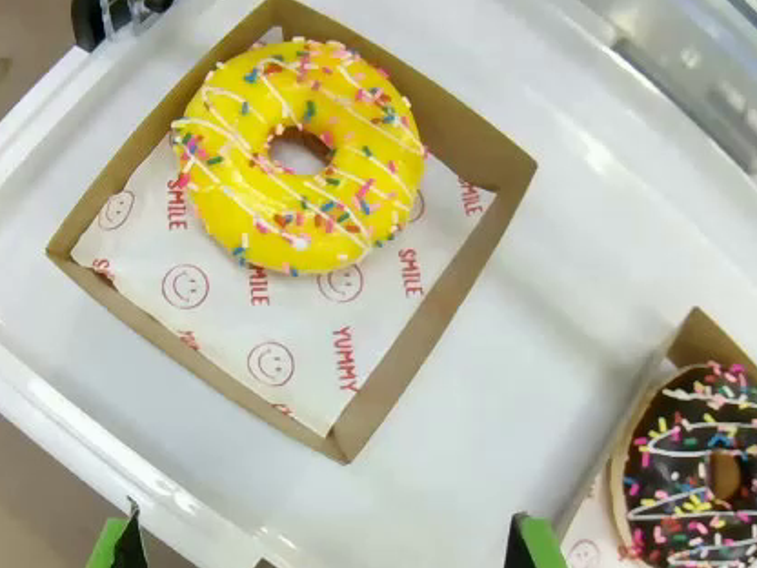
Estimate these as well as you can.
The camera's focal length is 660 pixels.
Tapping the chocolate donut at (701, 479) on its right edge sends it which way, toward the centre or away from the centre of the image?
Toward the centre.
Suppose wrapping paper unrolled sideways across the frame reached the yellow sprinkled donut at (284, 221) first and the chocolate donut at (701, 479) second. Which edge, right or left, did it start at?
Left.
